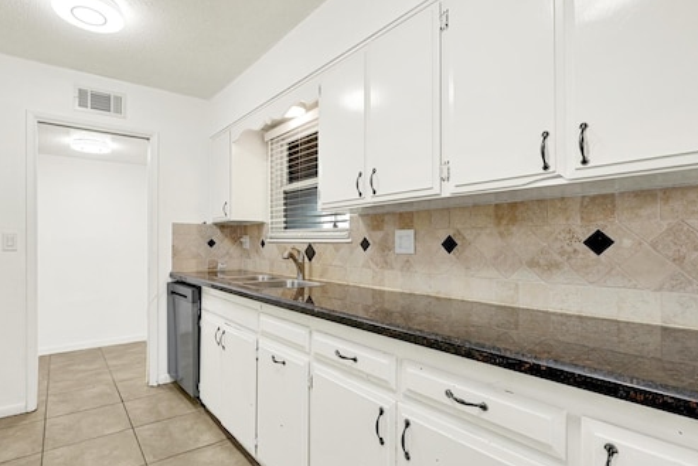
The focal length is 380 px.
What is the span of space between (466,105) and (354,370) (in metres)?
1.02

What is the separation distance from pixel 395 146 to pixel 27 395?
3005 mm

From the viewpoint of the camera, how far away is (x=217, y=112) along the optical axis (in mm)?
3220

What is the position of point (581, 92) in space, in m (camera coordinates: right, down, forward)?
(0.63, -0.39, 1.13)

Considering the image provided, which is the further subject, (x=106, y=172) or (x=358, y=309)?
(x=106, y=172)

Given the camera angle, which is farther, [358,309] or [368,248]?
[368,248]

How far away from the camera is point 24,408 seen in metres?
2.40

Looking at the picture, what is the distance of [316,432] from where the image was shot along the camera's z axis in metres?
1.48

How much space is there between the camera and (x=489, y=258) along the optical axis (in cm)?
163

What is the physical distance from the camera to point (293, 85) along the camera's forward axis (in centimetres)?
229

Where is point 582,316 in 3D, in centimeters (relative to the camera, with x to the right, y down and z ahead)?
(78, 29, 136)

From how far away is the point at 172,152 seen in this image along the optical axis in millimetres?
3155

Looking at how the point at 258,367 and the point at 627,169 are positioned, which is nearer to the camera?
the point at 627,169

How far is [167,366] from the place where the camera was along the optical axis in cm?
303

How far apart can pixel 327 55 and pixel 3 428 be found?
10.1 feet

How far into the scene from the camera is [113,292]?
13.8ft

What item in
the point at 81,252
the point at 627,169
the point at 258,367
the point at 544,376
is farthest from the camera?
the point at 81,252

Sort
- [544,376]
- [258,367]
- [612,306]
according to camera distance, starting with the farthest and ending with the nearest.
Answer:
1. [258,367]
2. [612,306]
3. [544,376]

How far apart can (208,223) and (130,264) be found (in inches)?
71.1

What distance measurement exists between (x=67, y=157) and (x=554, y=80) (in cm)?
468

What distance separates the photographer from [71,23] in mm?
2027

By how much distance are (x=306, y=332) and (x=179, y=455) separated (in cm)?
123

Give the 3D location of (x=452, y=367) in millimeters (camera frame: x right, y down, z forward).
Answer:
(276, 370, 1057)
